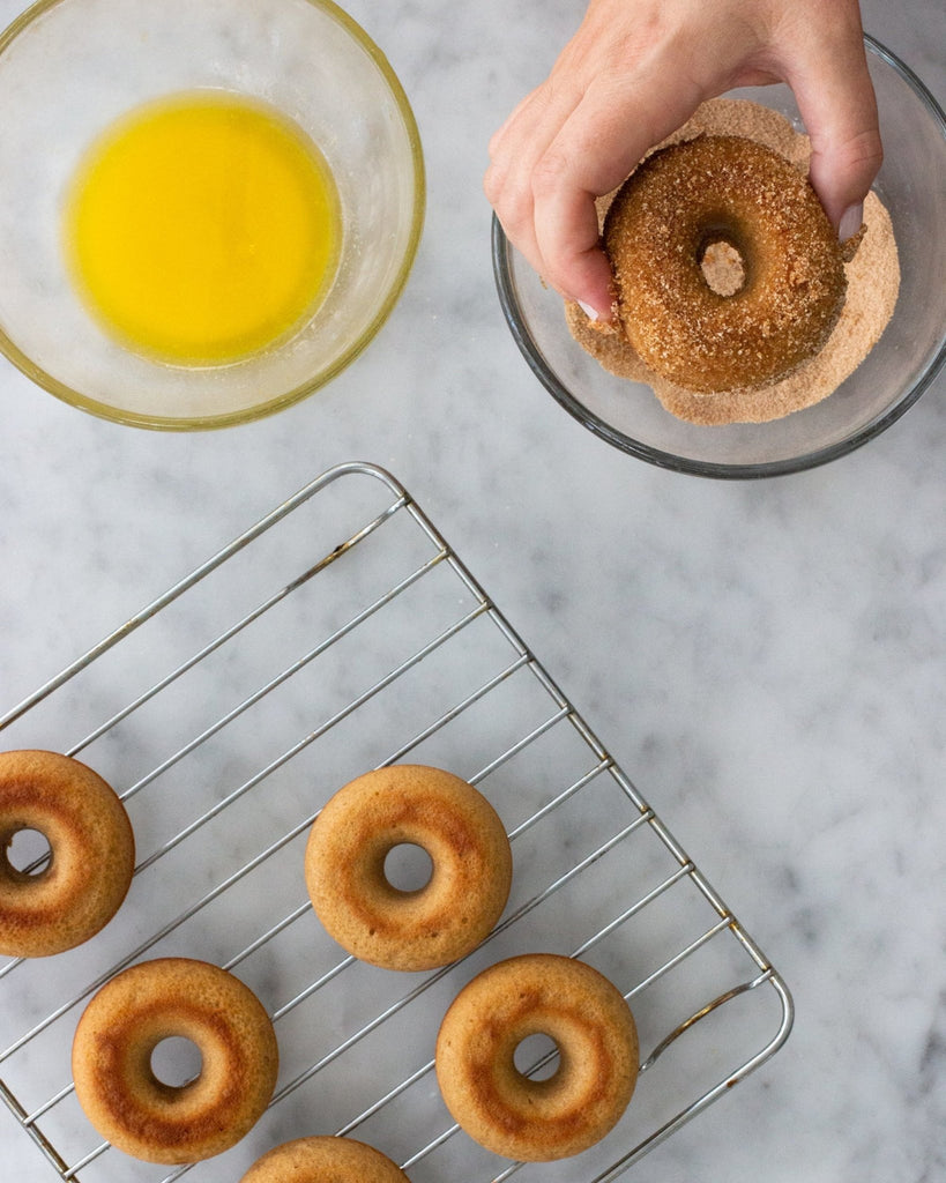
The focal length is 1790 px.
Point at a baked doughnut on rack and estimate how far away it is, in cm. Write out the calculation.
Position in the image: (575, 1039)
Edge pixels: (497, 1152), (580, 964)
Apparent size = √((580 - 497)² + (1152 - 964)²) = 206 px
True size ≈ 7.6 cm
Depth = focal length · true size / apparent size = 1790 · 7.6 / 206 = 66.0 cm
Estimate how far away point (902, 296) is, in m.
0.653
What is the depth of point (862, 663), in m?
0.705
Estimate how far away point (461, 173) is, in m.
0.700
